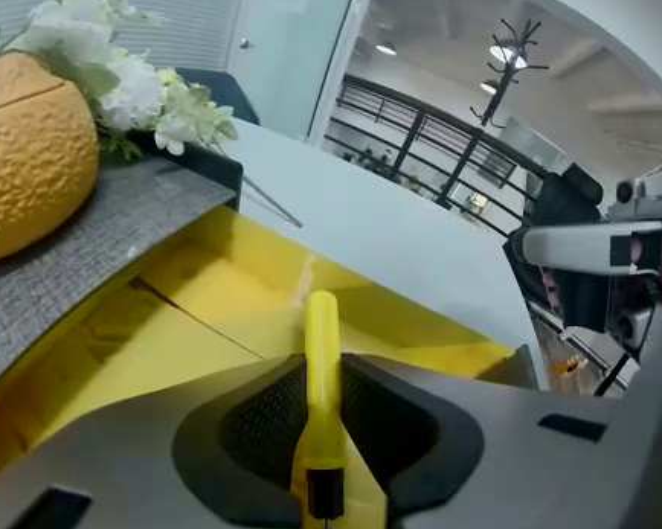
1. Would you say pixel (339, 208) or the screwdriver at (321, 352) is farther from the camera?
pixel (339, 208)
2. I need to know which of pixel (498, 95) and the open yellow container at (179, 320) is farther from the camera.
pixel (498, 95)
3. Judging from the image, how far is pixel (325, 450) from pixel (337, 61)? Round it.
81 inches
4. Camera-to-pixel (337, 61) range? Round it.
54 inches
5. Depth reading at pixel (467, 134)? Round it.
53 inches
